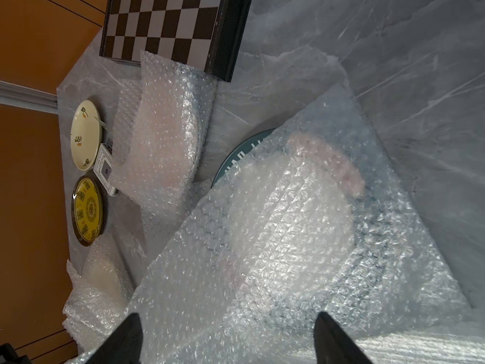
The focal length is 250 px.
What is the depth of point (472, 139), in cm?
19.2
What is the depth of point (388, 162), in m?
0.22
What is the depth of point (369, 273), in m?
0.21
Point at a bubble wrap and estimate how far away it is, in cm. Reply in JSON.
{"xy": [165, 124], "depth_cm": 34.6}
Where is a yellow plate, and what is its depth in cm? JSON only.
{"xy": [86, 201], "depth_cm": 59.5}
